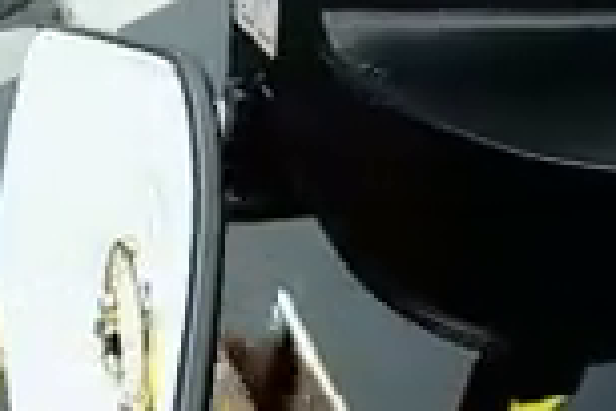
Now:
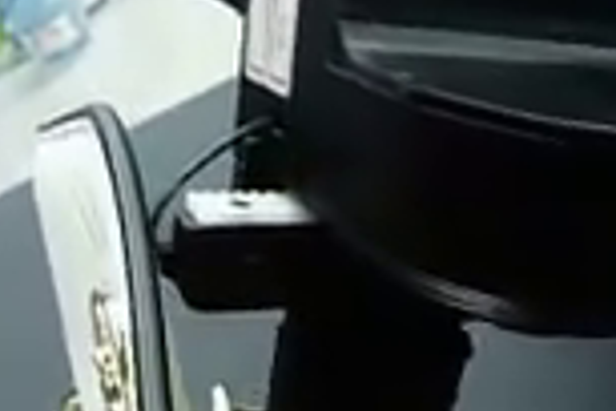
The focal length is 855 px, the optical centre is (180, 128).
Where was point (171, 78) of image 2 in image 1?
out of view
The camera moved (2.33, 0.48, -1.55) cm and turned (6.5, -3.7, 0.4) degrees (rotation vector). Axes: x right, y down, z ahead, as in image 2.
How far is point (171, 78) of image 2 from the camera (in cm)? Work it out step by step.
In image 1: out of view, so can't triangulate
Estimated depth ≈ 307.2 cm
